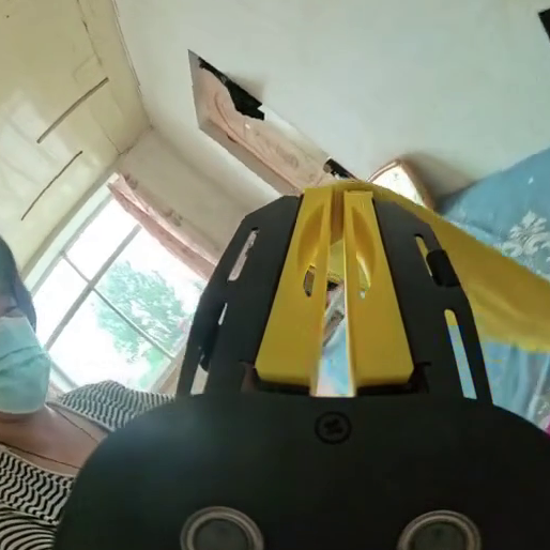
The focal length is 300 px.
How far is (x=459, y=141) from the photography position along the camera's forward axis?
97.5 cm

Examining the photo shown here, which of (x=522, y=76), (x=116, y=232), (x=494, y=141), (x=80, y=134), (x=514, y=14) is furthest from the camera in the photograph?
(x=116, y=232)

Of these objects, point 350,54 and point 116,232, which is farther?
point 116,232

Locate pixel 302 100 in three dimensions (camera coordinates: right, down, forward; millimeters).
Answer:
(121, -920, 1398)

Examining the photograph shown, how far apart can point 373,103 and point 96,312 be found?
13.570ft

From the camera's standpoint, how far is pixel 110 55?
82.17 inches

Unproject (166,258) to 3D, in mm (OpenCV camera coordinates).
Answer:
(-1418, -167, 3848)

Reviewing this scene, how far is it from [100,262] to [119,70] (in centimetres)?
245.5

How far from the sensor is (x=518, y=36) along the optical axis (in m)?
0.468

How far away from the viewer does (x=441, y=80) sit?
2.594ft

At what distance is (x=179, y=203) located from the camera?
363.7 cm

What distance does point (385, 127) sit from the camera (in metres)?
1.191

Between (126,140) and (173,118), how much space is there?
39.22 inches

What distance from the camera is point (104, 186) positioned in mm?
3579

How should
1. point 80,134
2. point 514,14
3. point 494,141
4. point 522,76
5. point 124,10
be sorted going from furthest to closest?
point 80,134
point 124,10
point 494,141
point 522,76
point 514,14

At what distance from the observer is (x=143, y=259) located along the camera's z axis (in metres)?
3.836

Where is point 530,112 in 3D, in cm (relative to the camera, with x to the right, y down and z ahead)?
(85.2, -50.1, 64.7)

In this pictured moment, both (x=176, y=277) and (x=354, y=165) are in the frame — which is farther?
(x=176, y=277)

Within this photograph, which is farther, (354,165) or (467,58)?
(354,165)

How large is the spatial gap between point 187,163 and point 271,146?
5.952 feet

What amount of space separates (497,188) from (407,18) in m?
0.743

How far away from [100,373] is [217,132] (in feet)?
11.476

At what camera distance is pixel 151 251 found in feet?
12.599
